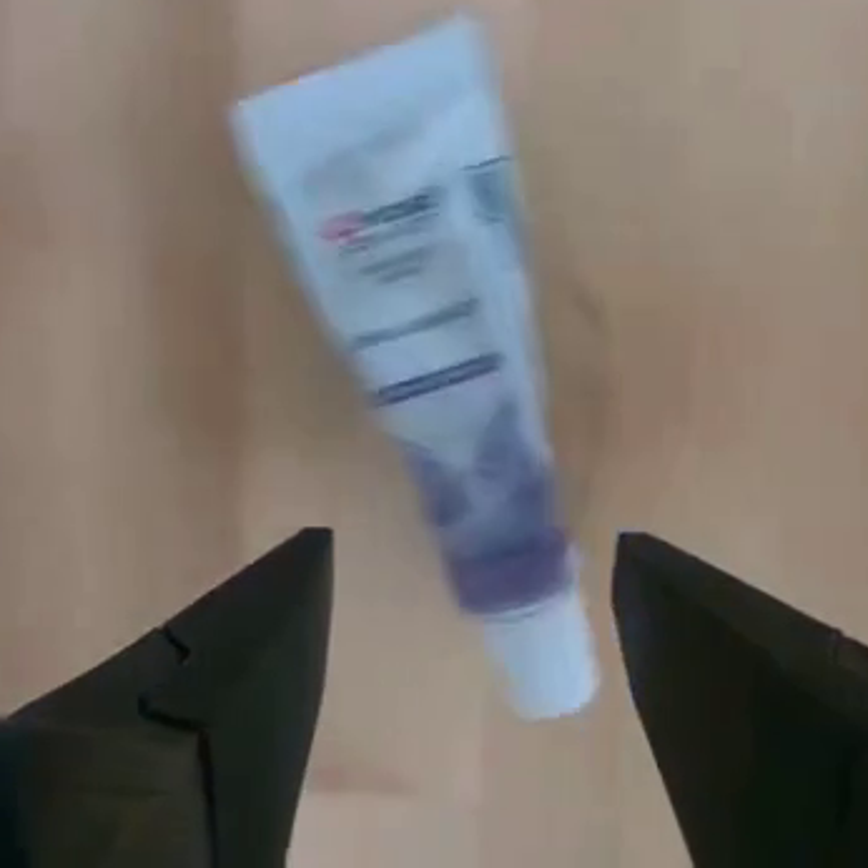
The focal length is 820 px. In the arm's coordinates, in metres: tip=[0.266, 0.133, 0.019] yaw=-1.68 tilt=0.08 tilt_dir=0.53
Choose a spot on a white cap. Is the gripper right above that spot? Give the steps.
White cap: at (538, 638)
Spot straight below the gripper: (489, 530)
Offset right in the picture ≈ 0.008 m
Offset up in the picture ≈ -0.017 m
Picture right, in the arm's axes = (cos(yaw), sin(yaw)) = (cos(-1.68), sin(-1.68)) = (-0.109, -0.994)
Picture up, in the arm's axes = (-sin(yaw), cos(yaw)) = (0.994, -0.109)
Move = offset right × picture right + offset up × picture up = 0.008 × (-0.109, -0.994) + (-0.017) × (0.994, -0.109) = (-0.018, -0.006) m
Target = tip + move = (0.266, 0.133) + (-0.018, -0.006) = (0.248, 0.127) m
Length of the move = √((-0.018)² + (-0.006)²) = 0.019 m
Lined up (within 0.02 m)? 0.019 < 0.02, so yes
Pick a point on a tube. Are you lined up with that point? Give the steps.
Tube: at (372, 141)
Spot straight below the gripper: (489, 530)
Offset right in the picture ≈ -0.018 m
Offset up in the picture ≈ 0.054 m
Picture right, in the arm's axes = (cos(yaw), sin(yaw)) = (cos(-1.68), sin(-1.68)) = (-0.109, -0.994)
Picture up, in the arm's axes = (-sin(yaw), cos(yaw)) = (0.994, -0.109)
Move = offset right × picture right + offset up × picture up = -0.018 × (-0.109, -0.994) + 0.054 × (0.994, -0.109) = (0.056, 0.012) m
Target = tip + move = (0.266, 0.133) + (0.056, 0.012) = (0.322, 0.145) m
Length of the move = √(0.056² + 0.012²) = 0.057 m
Lined up (within 0.02 m)? 0.057 ≥ 0.02, so no
